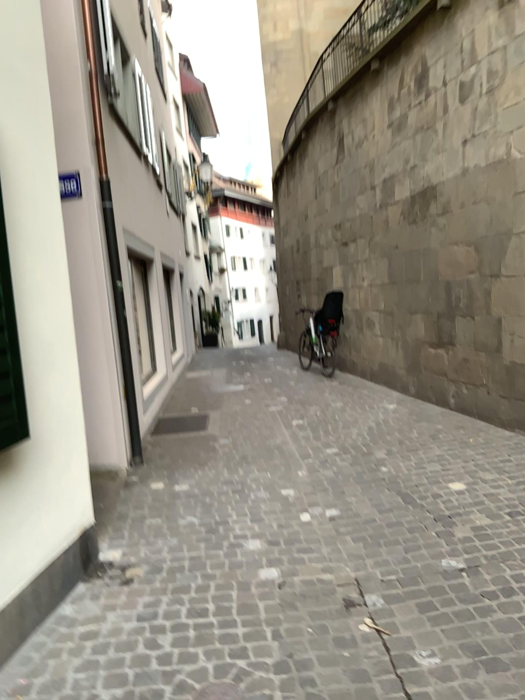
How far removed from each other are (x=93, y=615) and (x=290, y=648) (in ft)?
3.14

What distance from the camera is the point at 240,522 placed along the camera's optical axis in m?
3.77

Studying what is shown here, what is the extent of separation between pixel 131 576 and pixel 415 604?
1460 millimetres

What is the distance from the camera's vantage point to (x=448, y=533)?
3.38 meters

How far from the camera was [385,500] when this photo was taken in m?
3.97

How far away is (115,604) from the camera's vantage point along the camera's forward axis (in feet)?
9.33

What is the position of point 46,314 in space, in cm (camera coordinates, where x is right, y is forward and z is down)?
(-110, 297, -17)

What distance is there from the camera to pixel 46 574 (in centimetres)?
282

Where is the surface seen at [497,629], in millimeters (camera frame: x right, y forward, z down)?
(984, 2467, 1180)

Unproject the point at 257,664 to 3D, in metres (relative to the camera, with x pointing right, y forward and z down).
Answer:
(-0.03, 2.35, 1.27)

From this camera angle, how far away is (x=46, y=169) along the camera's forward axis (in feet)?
9.76

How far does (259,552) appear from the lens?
3.33m

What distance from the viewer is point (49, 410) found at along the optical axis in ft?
9.71

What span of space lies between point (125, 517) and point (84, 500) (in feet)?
2.43

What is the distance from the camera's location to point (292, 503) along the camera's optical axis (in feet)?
13.3

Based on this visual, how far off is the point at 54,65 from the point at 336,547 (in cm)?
311

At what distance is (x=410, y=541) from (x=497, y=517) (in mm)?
604
